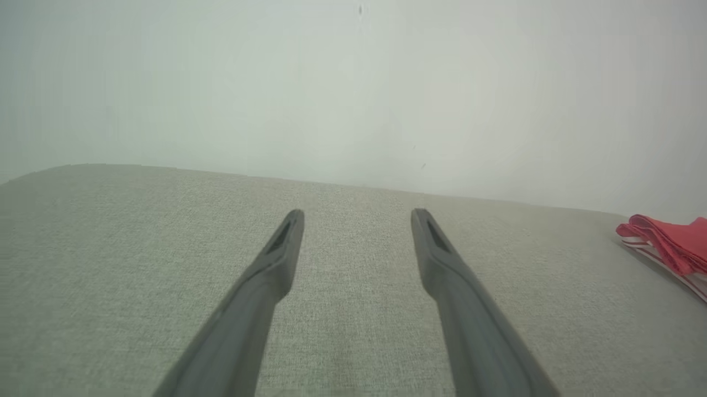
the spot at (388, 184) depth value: 58 centimeters
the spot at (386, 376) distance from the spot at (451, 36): 52 centimeters
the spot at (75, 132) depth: 45 centimeters
